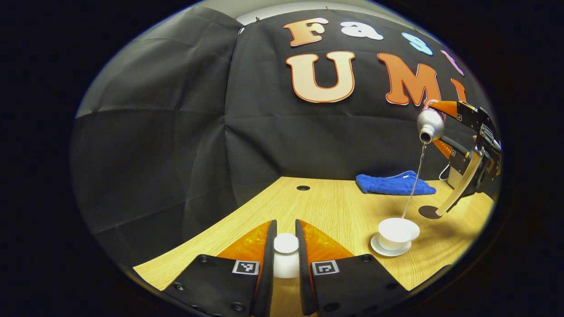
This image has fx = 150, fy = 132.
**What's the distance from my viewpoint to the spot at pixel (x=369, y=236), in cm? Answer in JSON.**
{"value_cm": 23}

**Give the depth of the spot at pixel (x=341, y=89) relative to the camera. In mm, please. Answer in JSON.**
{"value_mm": 520}

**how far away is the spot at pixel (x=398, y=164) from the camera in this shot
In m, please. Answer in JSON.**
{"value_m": 0.52}

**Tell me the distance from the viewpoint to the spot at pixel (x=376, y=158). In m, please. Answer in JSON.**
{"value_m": 0.55}

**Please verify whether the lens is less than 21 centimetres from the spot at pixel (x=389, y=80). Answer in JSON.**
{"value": false}

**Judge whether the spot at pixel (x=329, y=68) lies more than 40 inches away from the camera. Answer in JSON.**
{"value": false}

